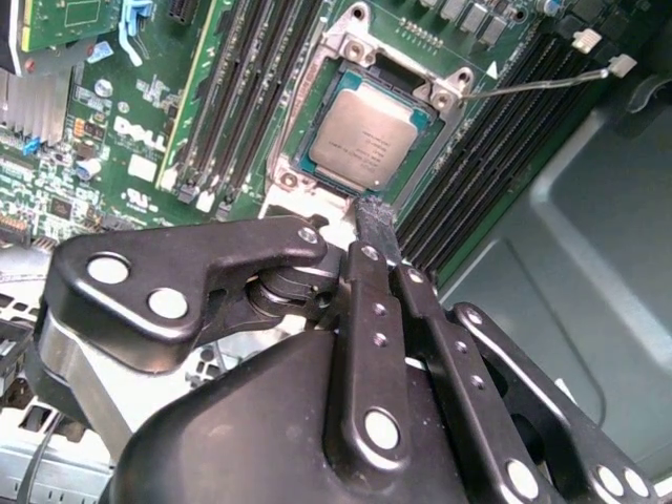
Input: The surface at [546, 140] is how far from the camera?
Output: Approx. 20.6 centimeters.
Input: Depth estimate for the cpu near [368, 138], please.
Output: Approx. 19.9 centimeters.
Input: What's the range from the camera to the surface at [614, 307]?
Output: Approx. 15.1 centimeters.
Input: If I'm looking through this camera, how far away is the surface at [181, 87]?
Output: Approx. 19.5 centimeters.
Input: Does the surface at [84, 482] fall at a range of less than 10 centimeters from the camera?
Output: No.
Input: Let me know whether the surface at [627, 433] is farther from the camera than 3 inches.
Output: Yes.
